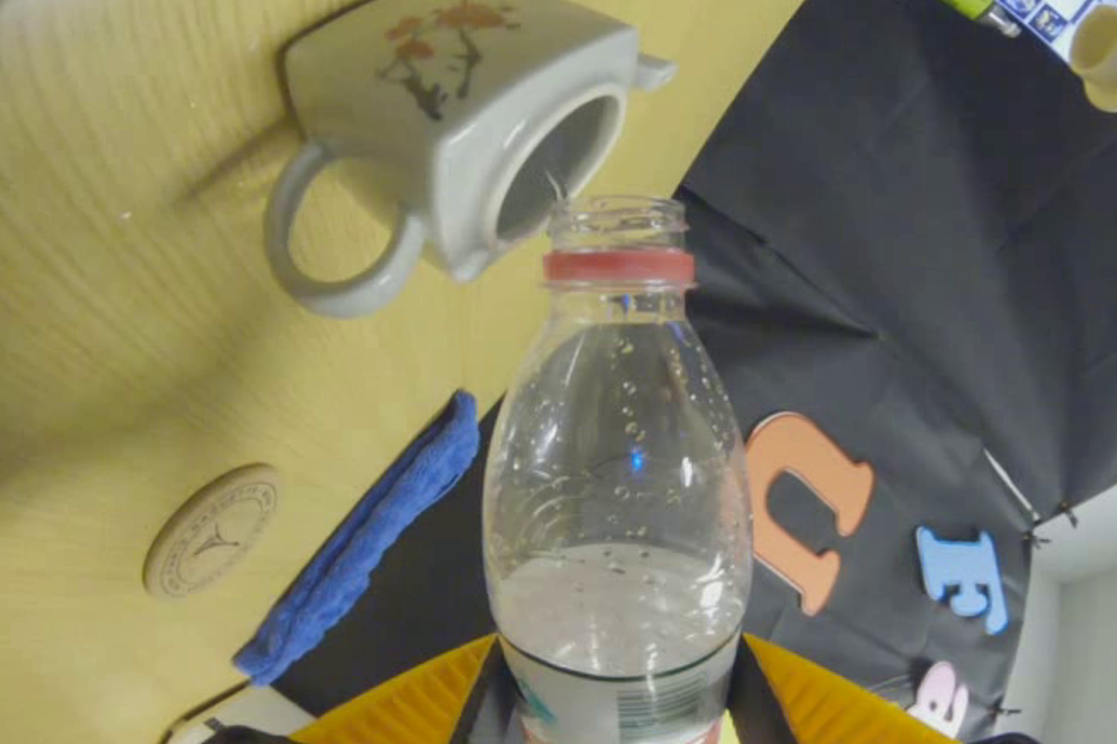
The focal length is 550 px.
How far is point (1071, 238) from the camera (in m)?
0.988
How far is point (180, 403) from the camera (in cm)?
14.4
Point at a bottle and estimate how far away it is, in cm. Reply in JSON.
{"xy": [614, 497], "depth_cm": 9.9}
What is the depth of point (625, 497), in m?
0.099
